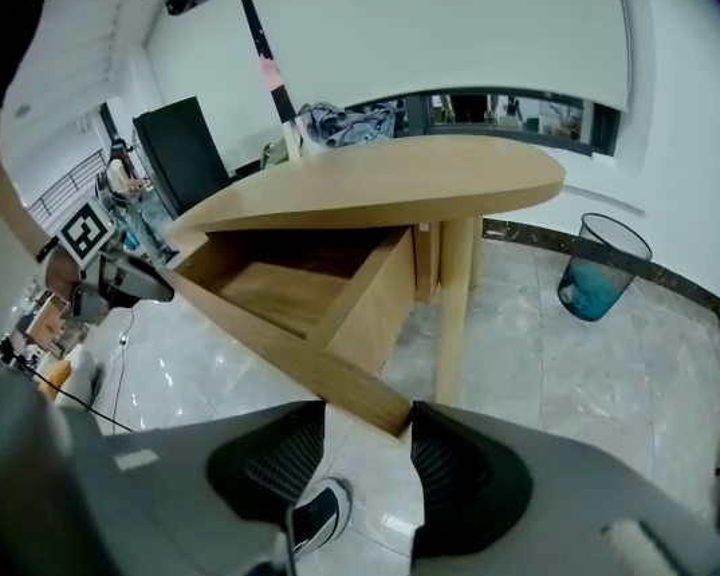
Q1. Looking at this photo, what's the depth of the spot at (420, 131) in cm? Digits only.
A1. 83.6

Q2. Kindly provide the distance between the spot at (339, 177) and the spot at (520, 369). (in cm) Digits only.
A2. 56.0

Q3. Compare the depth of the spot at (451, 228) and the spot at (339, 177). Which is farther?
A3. spot at (339, 177)

